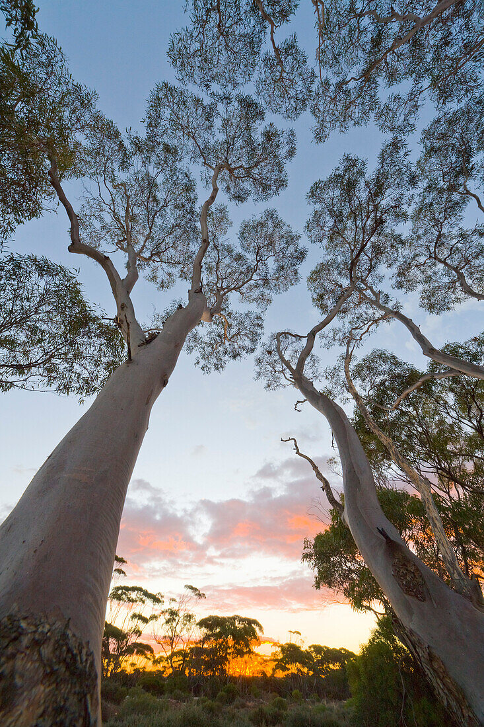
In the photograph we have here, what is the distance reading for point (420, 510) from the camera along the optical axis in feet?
21.1

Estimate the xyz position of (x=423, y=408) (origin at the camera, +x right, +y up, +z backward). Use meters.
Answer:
(4.41, -1.10, -7.43)

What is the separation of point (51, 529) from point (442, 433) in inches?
321

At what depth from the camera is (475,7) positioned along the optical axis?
4773 millimetres

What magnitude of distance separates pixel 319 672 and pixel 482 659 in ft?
58.6

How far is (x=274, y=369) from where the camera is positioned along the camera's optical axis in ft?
27.3

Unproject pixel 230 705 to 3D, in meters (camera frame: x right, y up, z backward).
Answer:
(-0.39, -11.98, -10.72)

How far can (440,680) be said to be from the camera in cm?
218

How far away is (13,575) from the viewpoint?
963 mm

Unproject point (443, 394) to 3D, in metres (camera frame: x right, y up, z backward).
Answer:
(4.83, -0.74, -7.33)

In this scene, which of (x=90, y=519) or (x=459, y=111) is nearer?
(x=90, y=519)

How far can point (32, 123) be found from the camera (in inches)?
137

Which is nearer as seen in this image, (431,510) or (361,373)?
(431,510)

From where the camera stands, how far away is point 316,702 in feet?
39.6

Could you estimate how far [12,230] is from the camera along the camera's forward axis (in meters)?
3.93

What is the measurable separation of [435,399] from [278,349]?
400 cm

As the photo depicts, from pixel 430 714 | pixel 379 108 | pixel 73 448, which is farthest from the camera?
pixel 379 108

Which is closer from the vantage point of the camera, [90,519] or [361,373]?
[90,519]

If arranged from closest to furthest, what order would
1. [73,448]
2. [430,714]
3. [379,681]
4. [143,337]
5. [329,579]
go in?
[73,448], [143,337], [430,714], [379,681], [329,579]

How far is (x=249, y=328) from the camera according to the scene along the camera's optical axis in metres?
8.59

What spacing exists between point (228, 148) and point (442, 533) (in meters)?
8.24

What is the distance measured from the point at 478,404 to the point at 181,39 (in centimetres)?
937

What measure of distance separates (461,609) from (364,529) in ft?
2.89
